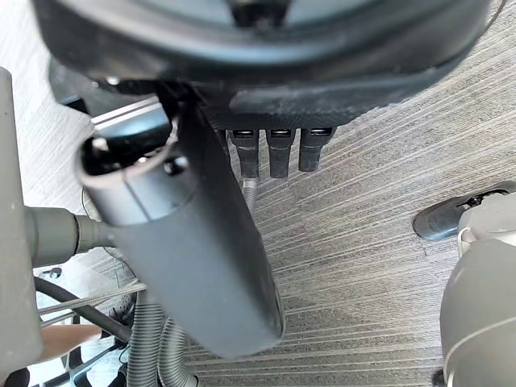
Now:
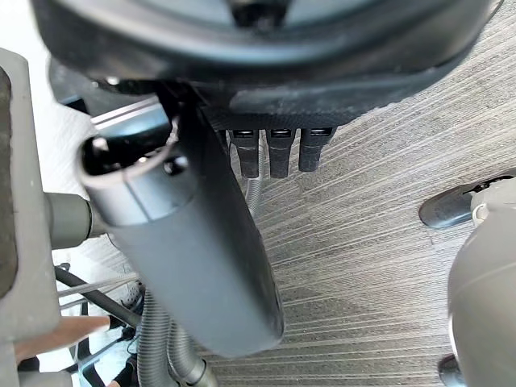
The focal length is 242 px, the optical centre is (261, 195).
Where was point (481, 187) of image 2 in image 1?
[474, 200]
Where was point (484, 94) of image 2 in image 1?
[478, 107]
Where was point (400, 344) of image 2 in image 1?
[394, 356]
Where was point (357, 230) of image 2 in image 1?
[351, 240]
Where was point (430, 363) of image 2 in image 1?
[424, 375]
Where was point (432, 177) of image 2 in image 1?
[426, 189]
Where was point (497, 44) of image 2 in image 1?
[491, 57]
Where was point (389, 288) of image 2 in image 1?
[383, 299]
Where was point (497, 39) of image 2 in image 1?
[491, 51]
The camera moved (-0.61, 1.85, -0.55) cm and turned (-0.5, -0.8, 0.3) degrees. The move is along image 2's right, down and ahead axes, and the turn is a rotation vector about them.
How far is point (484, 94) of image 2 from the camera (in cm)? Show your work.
Match in image 1: (478, 107)
Lens distortion: small
With the camera's turn undone = (478, 107) rotated by (0.5, 0.8, -0.3) degrees = (484, 102)
Parallax in y = 102 - 94 = 8 px, too small to triangulate
Depth by eye: about 49.9 cm
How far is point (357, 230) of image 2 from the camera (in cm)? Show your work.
Match in image 1: (351, 240)
Lens distortion: small
With the camera's turn undone = (351, 240) rotated by (0.5, 0.8, -0.3) degrees = (355, 238)
Parallax in y = 238 - 230 = 8 px, too small to triangulate
Depth by eye: about 63.3 cm
